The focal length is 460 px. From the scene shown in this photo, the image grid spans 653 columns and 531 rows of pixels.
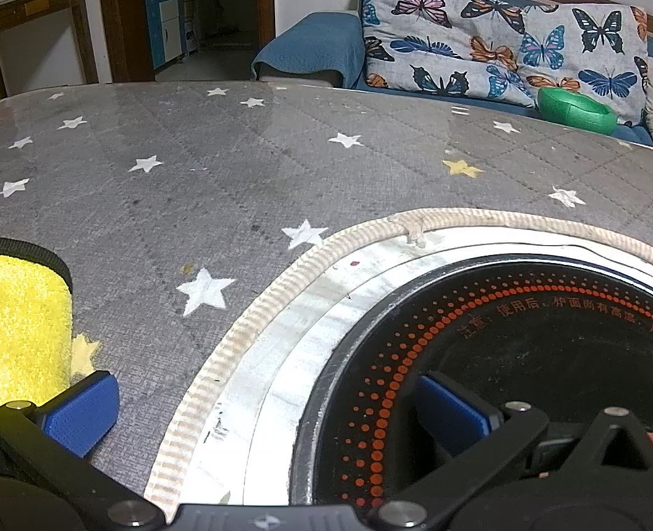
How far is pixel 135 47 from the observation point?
1.922m

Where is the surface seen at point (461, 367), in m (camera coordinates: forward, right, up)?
(0.183, 0.058, -0.043)

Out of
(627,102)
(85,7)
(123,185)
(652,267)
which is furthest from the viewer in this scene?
(85,7)

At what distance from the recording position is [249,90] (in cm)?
43.8

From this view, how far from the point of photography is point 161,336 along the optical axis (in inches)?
7.72

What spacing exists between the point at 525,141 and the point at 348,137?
177 mm

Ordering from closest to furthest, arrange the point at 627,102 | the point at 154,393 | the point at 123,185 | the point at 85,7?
the point at 154,393 → the point at 123,185 → the point at 627,102 → the point at 85,7

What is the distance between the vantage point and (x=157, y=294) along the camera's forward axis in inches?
8.56

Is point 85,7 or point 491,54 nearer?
point 491,54

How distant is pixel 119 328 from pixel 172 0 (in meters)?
3.114

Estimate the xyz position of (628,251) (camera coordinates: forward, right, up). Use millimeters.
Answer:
(255, 204, 9)

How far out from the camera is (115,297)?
212 mm

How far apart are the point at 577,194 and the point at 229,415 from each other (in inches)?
12.21

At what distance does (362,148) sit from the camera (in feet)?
1.159

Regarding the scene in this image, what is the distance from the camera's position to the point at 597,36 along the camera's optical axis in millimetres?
1315

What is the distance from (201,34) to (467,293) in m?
4.091

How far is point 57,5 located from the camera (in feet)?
4.933

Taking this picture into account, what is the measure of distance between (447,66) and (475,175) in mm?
1217

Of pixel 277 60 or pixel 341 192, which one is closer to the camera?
pixel 341 192

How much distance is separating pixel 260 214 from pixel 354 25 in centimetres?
138.5

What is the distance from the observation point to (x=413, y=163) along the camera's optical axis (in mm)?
337

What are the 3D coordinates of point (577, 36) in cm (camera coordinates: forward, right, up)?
(132.6, 94.7, 82.9)

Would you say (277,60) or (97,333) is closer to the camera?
(97,333)
